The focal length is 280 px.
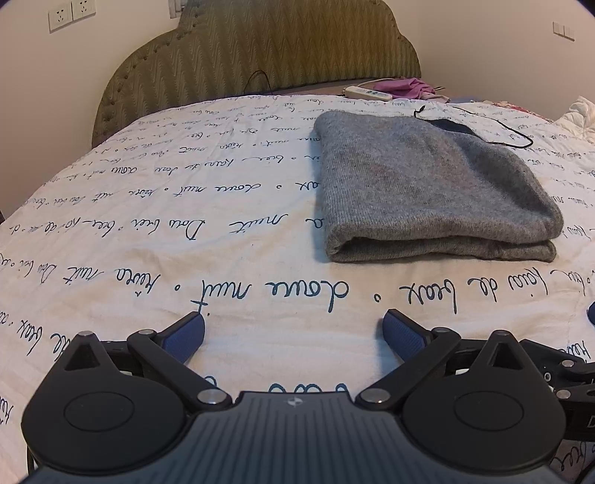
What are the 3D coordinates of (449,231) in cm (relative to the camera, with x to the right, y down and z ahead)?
(10.0, -1.0, 16.0)

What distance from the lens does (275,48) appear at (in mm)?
934

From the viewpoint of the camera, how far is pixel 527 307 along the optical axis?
0.13 meters

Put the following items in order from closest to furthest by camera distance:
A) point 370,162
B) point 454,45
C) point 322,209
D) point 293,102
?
point 322,209
point 370,162
point 293,102
point 454,45

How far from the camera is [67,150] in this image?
647mm

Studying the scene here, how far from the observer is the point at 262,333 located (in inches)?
5.64

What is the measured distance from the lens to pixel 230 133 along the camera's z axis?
0.42 metres

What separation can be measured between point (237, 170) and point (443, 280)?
0.782 feet

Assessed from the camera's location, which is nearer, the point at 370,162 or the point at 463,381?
the point at 463,381

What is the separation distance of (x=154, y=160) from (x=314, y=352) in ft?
1.19

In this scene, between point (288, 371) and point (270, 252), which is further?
point (270, 252)

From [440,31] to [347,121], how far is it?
204.1 cm

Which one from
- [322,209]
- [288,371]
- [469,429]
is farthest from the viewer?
[322,209]

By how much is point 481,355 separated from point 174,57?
1.05m

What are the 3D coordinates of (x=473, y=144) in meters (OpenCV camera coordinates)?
(0.182, -0.105, 0.229)

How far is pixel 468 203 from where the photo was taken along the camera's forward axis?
180mm

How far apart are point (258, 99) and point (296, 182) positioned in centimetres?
46.4

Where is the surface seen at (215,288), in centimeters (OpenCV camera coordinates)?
(-4.9, 2.5, 16.8)

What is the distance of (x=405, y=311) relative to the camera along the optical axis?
15.0 centimetres

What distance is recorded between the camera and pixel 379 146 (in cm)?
24.4

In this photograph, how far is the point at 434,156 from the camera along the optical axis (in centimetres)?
23.9

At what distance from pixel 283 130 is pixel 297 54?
0.88 meters

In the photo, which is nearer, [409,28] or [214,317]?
[214,317]
